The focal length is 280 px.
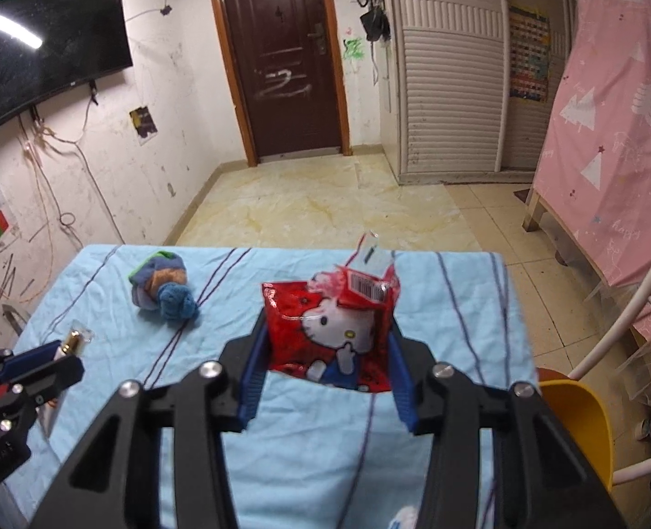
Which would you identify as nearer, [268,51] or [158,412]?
[158,412]

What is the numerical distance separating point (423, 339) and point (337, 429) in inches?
3.37

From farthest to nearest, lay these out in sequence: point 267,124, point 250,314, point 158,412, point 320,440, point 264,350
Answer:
point 267,124 > point 250,314 > point 320,440 > point 264,350 > point 158,412

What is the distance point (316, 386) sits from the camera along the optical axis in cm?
17.4

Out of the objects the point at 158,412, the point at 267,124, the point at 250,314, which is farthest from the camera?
the point at 267,124

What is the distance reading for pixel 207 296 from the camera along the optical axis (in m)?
0.24

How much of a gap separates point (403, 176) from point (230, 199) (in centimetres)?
122.9

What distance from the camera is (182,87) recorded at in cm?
161.0

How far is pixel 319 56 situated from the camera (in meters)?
1.72

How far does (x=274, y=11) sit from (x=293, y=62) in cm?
48.1

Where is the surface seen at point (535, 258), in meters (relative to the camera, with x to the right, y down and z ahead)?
(1.091, -0.017, 1.166)

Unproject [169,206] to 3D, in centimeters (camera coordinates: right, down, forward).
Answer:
(-100.0, -36.3, 158.2)

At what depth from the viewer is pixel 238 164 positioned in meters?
2.31

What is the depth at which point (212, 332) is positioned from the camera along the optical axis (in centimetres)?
21.3

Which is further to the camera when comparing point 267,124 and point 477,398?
point 267,124

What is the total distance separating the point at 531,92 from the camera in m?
1.25

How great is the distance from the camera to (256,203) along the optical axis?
1.85 m

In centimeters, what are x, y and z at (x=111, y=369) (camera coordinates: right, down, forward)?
(-19.2, 9.8, 18.7)

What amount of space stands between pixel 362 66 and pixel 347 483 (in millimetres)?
2285

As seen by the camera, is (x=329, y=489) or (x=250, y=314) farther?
(x=250, y=314)

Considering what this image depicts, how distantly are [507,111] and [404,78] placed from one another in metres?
0.75

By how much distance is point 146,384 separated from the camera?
0.18m

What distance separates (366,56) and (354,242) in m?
1.45
